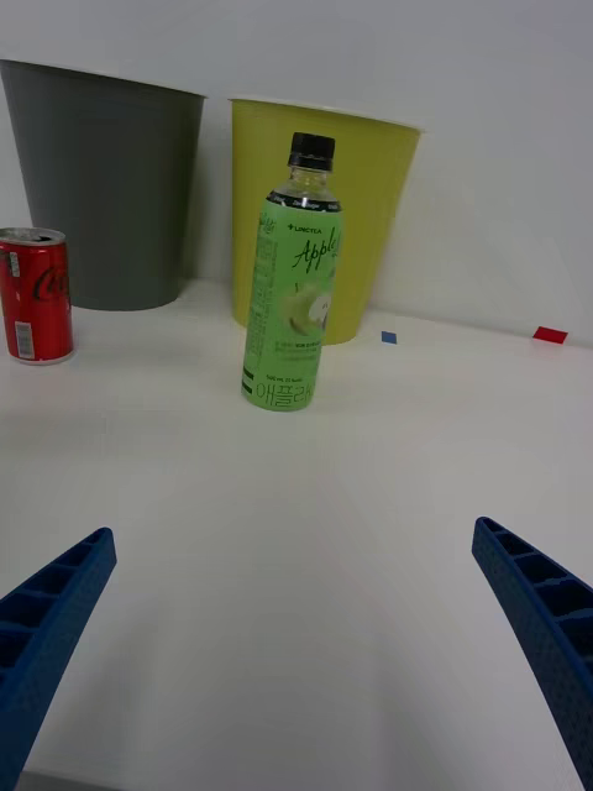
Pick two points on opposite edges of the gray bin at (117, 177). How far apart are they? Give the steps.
Physical span: about 22.6 cm
Edge pixels: (74, 303), (102, 77)
Span in the image = sqrt((102 - 74)^2 + (303 - 77)^2) = 228 px
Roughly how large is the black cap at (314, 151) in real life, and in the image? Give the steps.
Physical span: about 2.9 cm
Edge pixels: (292, 148), (333, 155)
Span in the image = sqrt((333 - 292)^2 + (155 - 148)^2) = 42 px
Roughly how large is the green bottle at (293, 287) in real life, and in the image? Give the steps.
Physical span: about 20.4 cm
Edge pixels: (280, 409), (310, 135)
Span in the image = sqrt((310 - 280)^2 + (409 - 135)^2) = 276 px
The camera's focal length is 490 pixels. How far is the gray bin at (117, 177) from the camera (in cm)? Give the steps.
Distance from the camera = focal length * physical span / span in the image = 490 * 22.6 / 228 = 48.6 cm
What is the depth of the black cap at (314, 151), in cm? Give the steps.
Distance from the camera = focal length * physical span / span in the image = 490 * 2.9 / 42 = 33.8 cm
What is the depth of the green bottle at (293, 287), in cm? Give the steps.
Distance from the camera = focal length * physical span / span in the image = 490 * 20.4 / 276 = 36.2 cm
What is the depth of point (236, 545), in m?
0.272
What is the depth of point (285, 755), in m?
0.183
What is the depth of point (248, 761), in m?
0.180
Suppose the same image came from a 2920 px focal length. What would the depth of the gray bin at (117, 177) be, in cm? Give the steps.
Distance from the camera = focal length * physical span / span in the image = 2920 * 22.6 / 228 = 289.4 cm
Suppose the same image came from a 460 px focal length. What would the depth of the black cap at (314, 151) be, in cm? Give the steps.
Distance from the camera = focal length * physical span / span in the image = 460 * 2.9 / 42 = 31.8 cm
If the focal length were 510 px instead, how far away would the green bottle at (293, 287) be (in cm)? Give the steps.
Distance from the camera = focal length * physical span / span in the image = 510 * 20.4 / 276 = 37.7 cm
